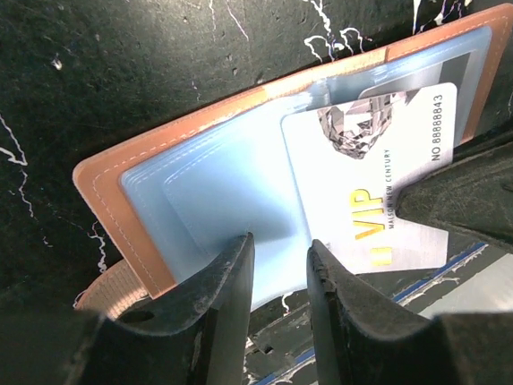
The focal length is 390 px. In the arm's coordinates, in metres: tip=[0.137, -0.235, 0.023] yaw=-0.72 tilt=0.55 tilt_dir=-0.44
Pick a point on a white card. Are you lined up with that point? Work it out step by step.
White card: pixel (367, 143)
Where the gripper would land: (273, 237)
Offset right in the image ≈ 0.031 m
Offset up in the image ≈ 0.039 m
Image right, in the arm's axes = (cos(yaw), sin(yaw)) = (cos(-0.72), sin(-0.72)) = (0.752, -0.659)
Image up, in the arm's axes = (-sin(yaw), cos(yaw)) = (0.659, 0.752)
Move = offset right × image right + offset up × image up = 0.031 × (0.752, -0.659) + 0.039 × (0.659, 0.752) = (0.049, 0.009) m
New position = tip + move = (0.137, -0.235) + (0.049, 0.009) = (0.186, -0.226) m
Length of the move = √(0.049² + 0.009²) = 0.050 m
Lined up (within 0.02 m)? 0.050 ≥ 0.02, so no
